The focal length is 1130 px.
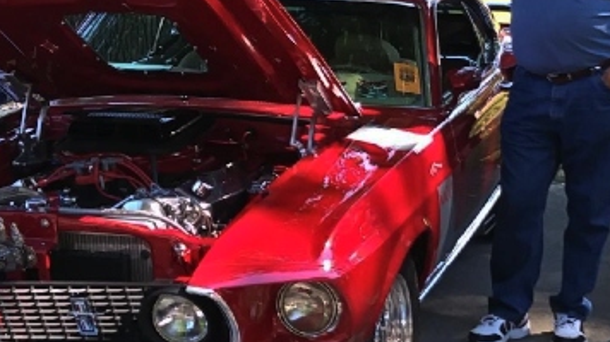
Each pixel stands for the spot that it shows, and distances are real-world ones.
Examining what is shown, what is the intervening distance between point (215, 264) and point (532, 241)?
5.88 feet

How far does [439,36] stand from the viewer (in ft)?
16.9

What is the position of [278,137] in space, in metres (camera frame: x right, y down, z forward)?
(-0.10, -0.13, 4.45)

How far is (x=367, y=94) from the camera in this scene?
470cm

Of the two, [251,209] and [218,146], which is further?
[218,146]

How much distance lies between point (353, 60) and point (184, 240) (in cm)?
182

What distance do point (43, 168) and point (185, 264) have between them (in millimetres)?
1172

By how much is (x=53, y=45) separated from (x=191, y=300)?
1751 mm

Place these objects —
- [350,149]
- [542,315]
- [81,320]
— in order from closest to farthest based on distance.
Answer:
1. [81,320]
2. [350,149]
3. [542,315]

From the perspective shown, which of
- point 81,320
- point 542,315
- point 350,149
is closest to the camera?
point 81,320

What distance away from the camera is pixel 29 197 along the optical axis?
12.1 ft

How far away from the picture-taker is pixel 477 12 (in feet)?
19.2

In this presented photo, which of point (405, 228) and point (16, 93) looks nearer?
point (405, 228)

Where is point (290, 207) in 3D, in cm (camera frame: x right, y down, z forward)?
(-4, 11, 349)

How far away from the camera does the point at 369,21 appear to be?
4.88m

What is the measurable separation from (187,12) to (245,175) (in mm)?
672

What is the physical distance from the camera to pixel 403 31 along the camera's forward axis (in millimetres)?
4773

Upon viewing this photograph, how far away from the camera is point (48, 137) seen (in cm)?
456

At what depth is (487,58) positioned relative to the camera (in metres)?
5.65

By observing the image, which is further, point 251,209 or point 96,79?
point 96,79

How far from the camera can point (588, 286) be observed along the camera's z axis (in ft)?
14.9

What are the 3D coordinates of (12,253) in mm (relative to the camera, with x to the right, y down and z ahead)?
(-838, 238, 3285)

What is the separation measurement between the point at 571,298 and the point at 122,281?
82.3 inches
